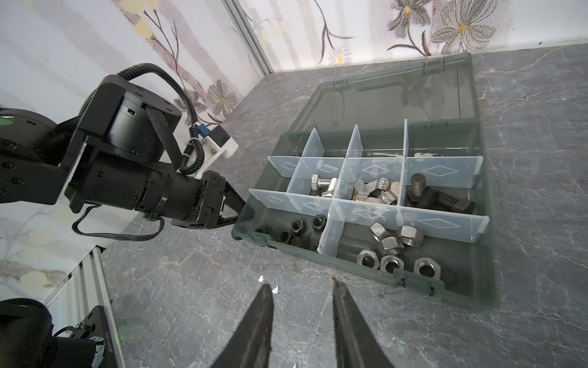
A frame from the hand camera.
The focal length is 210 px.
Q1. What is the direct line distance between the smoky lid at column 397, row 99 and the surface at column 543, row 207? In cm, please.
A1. 25.3 cm

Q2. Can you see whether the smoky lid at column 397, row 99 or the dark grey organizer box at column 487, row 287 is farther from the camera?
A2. The smoky lid

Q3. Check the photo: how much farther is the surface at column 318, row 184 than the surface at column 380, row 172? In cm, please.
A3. 6.4 cm

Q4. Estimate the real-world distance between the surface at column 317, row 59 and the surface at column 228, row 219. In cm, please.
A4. 54.2 cm

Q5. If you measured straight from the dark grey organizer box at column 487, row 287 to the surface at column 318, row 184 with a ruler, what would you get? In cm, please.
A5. 22.0 cm

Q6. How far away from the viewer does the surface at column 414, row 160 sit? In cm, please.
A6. 23.7 cm

